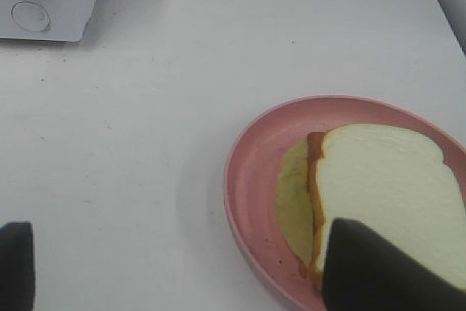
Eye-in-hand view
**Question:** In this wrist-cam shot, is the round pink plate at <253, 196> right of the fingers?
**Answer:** Yes

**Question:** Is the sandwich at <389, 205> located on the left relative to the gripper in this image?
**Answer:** No

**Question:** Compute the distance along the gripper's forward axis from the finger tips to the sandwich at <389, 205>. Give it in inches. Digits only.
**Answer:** 7.9

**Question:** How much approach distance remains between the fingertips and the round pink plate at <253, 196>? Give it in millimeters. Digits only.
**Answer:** 250

